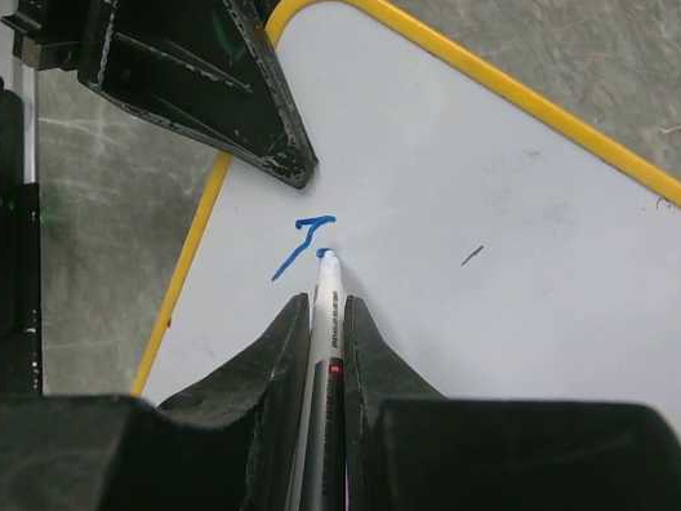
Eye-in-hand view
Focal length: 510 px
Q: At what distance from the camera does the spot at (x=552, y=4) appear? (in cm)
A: 40.3 cm
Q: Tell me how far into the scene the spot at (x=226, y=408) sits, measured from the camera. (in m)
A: 0.072 m
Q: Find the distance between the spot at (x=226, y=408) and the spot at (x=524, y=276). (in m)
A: 0.139 m
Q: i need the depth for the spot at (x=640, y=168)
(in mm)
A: 154 mm
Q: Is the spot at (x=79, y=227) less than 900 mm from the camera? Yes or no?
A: yes
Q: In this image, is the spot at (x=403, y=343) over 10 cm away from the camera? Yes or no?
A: yes
